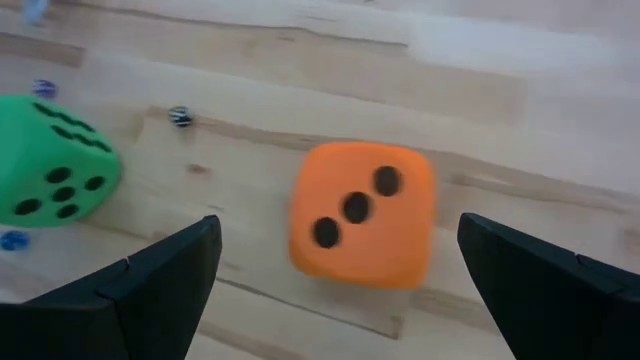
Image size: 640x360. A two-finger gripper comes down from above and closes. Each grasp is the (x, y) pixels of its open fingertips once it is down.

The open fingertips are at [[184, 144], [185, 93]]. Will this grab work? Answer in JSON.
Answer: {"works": true}

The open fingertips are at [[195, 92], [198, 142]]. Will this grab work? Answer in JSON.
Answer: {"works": false, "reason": "slips"}

